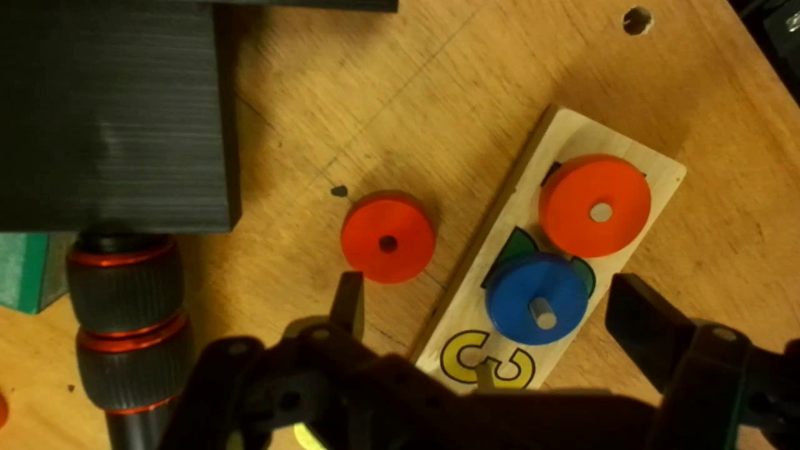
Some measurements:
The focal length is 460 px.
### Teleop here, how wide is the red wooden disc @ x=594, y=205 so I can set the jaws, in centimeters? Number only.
3.7

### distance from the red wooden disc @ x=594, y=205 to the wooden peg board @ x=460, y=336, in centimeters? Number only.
7.3

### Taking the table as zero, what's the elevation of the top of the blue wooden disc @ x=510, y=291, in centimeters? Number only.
2.3

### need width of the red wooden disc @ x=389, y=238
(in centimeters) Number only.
3.5

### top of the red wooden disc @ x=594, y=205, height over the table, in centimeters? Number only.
2.3

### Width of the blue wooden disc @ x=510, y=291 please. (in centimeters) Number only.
3.5

